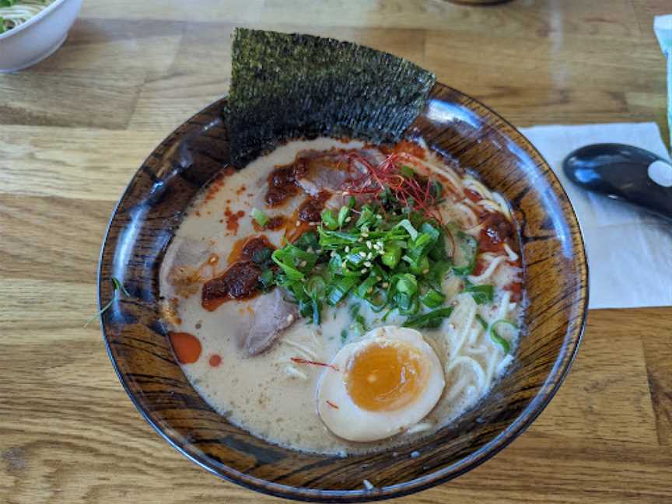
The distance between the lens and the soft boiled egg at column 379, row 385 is 13.7 in.
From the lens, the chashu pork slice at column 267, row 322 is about 14.5 in away.
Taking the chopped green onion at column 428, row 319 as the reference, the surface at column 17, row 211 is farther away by 2.4 in.
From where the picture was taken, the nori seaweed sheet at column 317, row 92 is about 16.2 in away.
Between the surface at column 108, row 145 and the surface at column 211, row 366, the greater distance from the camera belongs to the surface at column 108, row 145.
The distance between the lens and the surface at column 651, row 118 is 17.6 in.
